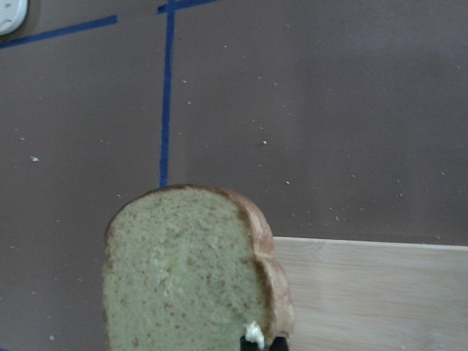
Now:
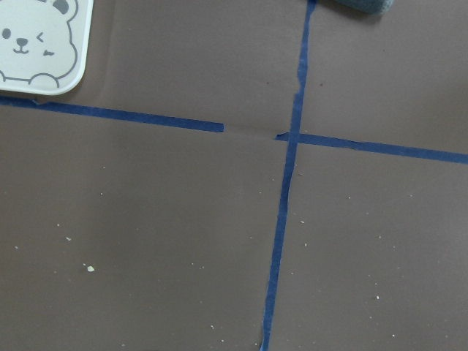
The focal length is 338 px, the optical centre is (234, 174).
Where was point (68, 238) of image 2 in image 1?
[22, 138]
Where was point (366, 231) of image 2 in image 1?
[245, 76]
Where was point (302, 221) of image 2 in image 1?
[184, 81]
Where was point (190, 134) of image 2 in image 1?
[94, 32]
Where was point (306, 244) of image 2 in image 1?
[190, 102]
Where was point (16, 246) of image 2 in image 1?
out of view
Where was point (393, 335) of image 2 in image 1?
[286, 182]
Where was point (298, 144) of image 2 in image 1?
[175, 11]
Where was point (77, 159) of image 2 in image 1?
[26, 76]
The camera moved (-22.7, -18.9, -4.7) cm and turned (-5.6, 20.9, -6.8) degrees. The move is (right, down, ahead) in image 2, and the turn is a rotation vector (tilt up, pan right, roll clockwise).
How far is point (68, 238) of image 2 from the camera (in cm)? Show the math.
Match in image 1: (22, 138)
Lens distortion: small
With the camera's turn undone = (22, 138) rotated by (5.6, -20.9, 6.8) degrees = (-212, 36)
Shift in x = -212 − 68 = -280 px
Pixels from centre = -212 − 234 = -446 px
Depth = (focal length × move right − pixels from centre × move ahead) ÷ shift = (338 × (-22.7) − (-446) × (-4.7)) ÷ (-280) = (-7672.6 − 2096.2) ÷ (-280) = -9768.8 ÷ (-280) = 34.9 cm
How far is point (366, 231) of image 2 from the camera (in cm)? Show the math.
Match in image 1: (245, 76)
Lens distortion: small
With the camera's turn undone = (245, 76) rotated by (5.6, -20.9, 6.8) degrees = (131, 27)
Shift in x = 131 − 366 = -235 px
Pixels from centre = 131 − 234 = -103 px
Depth = (focal length × move right − pixels from centre × move ahead) ÷ shift = (338 × (-22.7) − (-103) × (-4.7)) ÷ (-235) = (-7672.6 − 484.1) ÷ (-235) = -8156.7 ÷ (-235) = 34.7 cm
